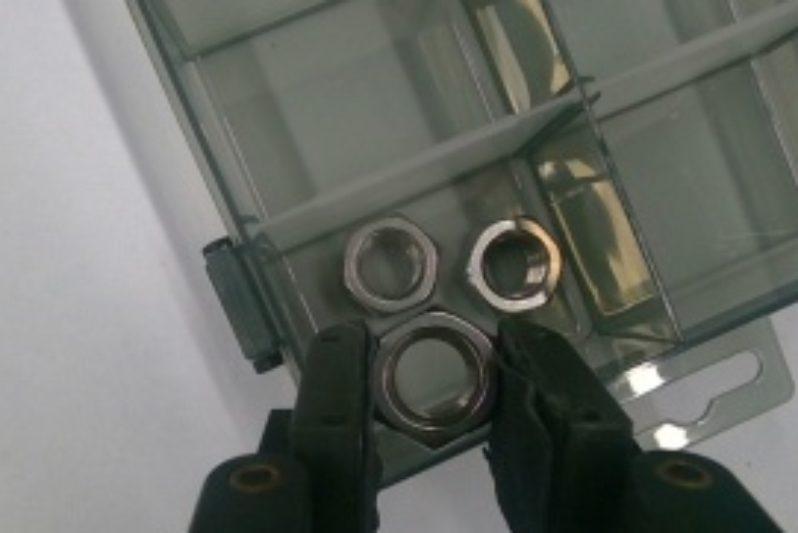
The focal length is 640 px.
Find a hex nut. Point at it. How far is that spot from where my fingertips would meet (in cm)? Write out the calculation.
Where the fingertips would meet: at (429, 369), depth ≈ 11.2 cm
Hex nut: at (396, 237), depth ≈ 13.9 cm
Ahead = object depth − fingertip depth = 13.9 − 11.2 = 2.7 cm
Right of the fingertips ≈ -0.5 cm
Down from the fingertips ≈ -2.7 cm
Straight-line distance = √(ahead² + right² + down²) = √(2.7² + (-0.5)² + (-2.7)²) = 3.9 cm
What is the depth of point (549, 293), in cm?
14.0
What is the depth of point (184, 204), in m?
0.15
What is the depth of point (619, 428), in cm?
7.1
